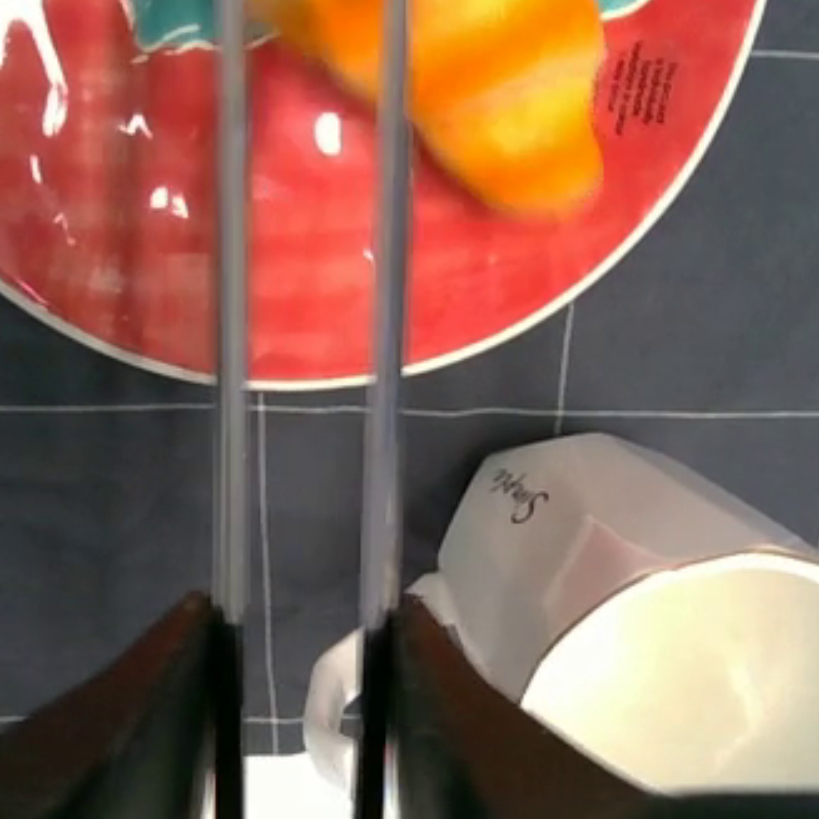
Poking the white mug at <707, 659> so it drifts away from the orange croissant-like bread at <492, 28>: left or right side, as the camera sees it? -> left
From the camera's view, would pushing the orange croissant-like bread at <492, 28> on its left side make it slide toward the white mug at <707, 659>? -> yes
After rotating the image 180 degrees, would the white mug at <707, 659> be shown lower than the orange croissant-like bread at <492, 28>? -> no
